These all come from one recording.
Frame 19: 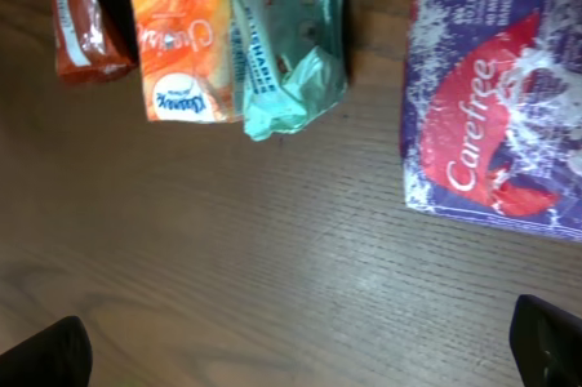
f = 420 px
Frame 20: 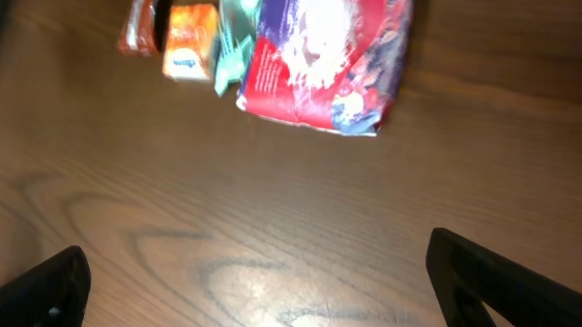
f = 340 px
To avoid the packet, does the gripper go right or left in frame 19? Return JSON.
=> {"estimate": "right"}
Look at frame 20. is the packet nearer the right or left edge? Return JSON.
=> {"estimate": "left"}
